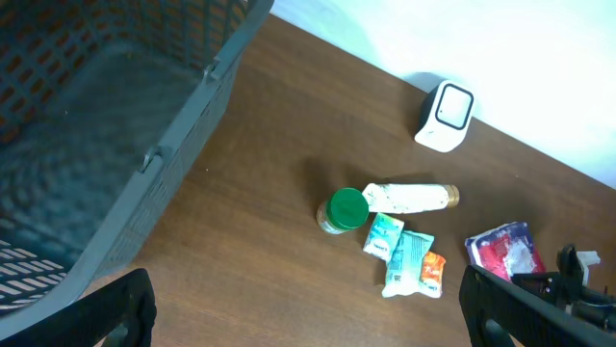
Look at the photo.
gripper lateral delta to the jar at 343,211 = right: 5.3 cm
forward distance from fingertips along the gripper's axis to the jar at 343,211 = 35.4 cm
